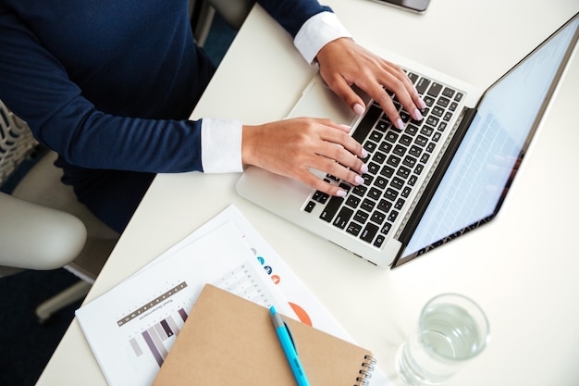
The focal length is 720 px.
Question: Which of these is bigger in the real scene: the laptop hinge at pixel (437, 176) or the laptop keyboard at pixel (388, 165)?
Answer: The laptop keyboard.

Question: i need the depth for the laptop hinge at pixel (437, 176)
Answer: About 107.5 cm.

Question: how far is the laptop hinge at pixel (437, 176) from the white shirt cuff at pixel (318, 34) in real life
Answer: About 29.9 cm.

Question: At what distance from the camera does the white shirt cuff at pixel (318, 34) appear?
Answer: About 116.1 cm.

